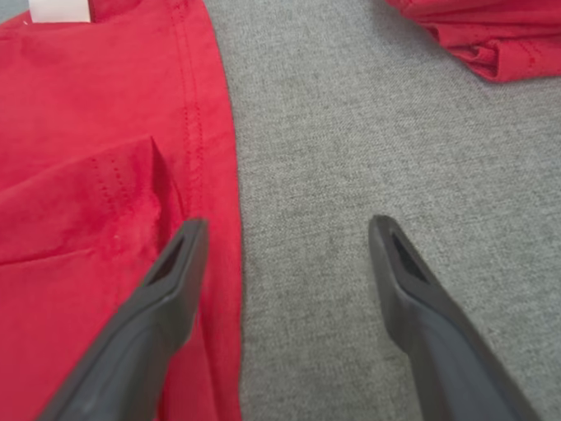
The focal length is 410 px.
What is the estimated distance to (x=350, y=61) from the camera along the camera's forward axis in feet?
0.529

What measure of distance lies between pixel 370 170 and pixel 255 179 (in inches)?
1.47

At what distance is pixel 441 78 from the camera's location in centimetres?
14.8

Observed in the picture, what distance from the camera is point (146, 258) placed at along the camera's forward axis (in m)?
0.117

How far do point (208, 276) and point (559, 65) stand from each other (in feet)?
0.458

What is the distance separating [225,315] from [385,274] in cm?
4.3

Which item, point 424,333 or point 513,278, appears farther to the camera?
point 513,278

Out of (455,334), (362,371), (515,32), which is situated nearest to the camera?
(455,334)

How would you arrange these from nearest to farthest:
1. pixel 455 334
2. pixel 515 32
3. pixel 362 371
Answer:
pixel 455 334 → pixel 362 371 → pixel 515 32

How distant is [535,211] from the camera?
0.370 feet

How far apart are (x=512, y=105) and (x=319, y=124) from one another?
0.067 meters

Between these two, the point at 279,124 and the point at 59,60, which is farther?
the point at 59,60

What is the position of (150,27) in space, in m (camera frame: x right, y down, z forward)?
(-0.059, -0.083, 0.188)

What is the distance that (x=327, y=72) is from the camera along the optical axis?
0.159m

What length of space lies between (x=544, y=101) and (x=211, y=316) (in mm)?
131

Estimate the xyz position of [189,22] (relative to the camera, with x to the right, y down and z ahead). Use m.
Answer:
(-0.040, -0.084, 0.185)

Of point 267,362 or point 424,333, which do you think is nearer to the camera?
point 424,333

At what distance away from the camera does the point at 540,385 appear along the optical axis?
3.53 inches

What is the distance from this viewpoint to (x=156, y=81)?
166 millimetres

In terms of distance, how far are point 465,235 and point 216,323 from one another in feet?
0.239

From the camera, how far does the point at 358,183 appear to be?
12.7cm

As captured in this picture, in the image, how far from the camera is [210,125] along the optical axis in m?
0.147

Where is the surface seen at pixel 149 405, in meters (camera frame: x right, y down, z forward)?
(-0.023, 0.035, 0.072)
